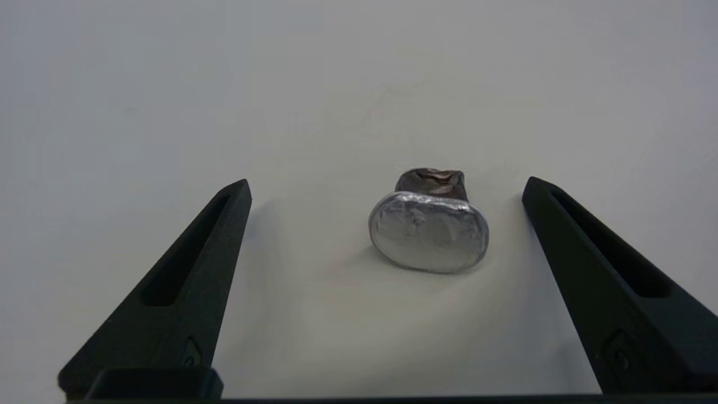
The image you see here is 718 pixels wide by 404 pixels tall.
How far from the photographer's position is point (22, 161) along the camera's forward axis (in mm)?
158

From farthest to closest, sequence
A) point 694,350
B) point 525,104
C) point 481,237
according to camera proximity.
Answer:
point 525,104 > point 481,237 > point 694,350

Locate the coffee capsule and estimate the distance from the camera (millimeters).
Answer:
(429, 228), 106 millimeters

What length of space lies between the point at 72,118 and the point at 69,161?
0.023 m

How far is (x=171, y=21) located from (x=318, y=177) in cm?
12.2

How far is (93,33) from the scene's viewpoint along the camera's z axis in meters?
0.184

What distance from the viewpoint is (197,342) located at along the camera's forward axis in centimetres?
7.6

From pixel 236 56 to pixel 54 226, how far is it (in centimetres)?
10.5

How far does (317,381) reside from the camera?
0.378 ft

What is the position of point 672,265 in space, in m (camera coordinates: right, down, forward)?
(0.101, 0.019, 0.118)

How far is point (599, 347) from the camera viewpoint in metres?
0.082

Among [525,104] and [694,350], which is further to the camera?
[525,104]

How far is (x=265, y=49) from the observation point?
0.169m

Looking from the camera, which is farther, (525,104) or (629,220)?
(525,104)

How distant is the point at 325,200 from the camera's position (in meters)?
0.138

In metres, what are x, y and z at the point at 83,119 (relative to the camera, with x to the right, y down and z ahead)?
(-0.129, -0.040, 0.164)

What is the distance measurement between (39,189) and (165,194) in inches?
2.28

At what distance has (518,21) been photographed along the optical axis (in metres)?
0.162
